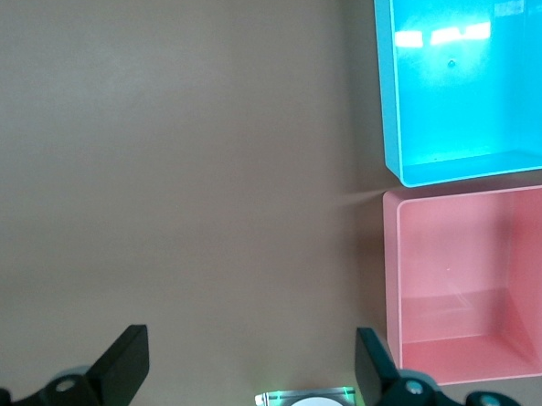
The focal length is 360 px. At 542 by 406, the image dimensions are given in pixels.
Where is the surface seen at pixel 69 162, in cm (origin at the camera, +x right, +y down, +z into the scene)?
(-33.0, -6.6, 58.1)

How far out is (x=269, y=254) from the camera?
2.031 ft

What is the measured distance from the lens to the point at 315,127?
1.849 ft

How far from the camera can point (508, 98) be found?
54.7 centimetres

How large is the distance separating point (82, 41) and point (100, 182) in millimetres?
217

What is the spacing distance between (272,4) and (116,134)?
1.028 ft

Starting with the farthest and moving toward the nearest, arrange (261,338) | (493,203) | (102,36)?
(261,338)
(493,203)
(102,36)

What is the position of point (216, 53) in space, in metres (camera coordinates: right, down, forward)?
(-0.083, -0.227, 0.537)

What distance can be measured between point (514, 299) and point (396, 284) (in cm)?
25.8

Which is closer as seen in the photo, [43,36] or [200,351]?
[43,36]

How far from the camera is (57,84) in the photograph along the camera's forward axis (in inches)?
21.65

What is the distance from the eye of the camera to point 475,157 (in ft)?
1.85

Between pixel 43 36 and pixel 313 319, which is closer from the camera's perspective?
pixel 43 36

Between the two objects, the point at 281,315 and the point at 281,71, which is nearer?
the point at 281,71

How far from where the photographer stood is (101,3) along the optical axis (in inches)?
20.51

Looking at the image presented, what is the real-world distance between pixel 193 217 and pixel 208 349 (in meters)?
0.26

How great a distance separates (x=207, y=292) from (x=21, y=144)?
15.34 inches

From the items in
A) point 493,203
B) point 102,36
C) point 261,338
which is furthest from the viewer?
point 261,338

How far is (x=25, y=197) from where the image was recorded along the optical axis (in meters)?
0.60

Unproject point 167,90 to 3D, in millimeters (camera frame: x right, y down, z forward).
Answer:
(-160, -174, 552)

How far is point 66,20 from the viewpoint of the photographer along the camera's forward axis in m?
0.53

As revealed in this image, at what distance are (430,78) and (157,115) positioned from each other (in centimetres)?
42.9

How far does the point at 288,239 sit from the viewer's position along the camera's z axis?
612mm
